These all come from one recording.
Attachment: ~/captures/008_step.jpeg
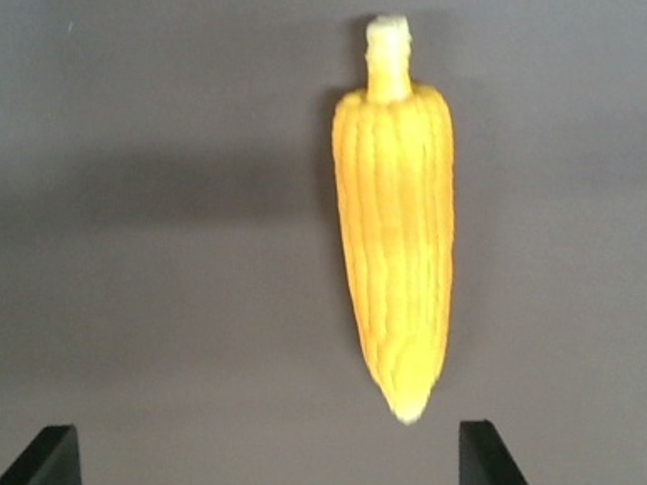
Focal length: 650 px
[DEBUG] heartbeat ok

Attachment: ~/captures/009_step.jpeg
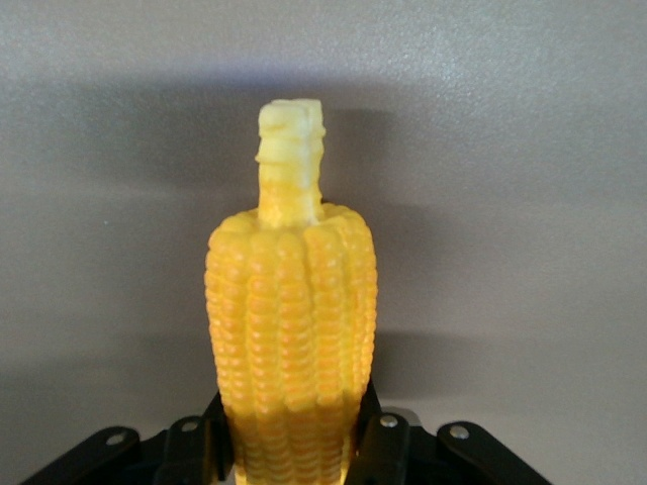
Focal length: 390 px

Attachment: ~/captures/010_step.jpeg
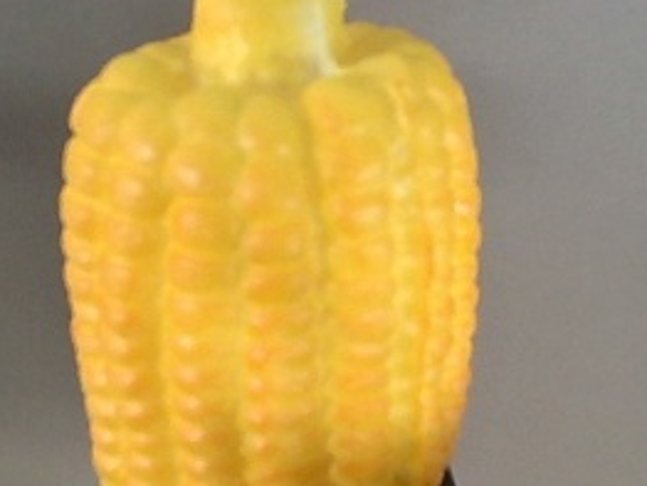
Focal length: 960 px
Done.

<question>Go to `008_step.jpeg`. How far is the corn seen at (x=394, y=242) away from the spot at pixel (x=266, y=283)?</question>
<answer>Roughly 0.085 metres.</answer>
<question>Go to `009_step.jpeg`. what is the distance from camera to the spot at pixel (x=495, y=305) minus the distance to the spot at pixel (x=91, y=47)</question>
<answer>The spot at pixel (x=495, y=305) is farther by 0.025 metres.</answer>
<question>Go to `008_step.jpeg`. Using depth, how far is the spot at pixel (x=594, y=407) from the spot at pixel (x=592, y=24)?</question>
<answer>approx 0.221 metres</answer>
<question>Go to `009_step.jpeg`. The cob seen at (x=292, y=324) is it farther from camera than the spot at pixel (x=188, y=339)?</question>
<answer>no</answer>
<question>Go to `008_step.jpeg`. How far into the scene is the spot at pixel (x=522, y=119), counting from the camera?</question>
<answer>The camera is 0.293 metres from the spot at pixel (x=522, y=119).</answer>
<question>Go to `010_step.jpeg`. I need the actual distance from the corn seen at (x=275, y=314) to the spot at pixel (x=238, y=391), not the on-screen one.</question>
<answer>Around 0.010 metres, point to point.</answer>
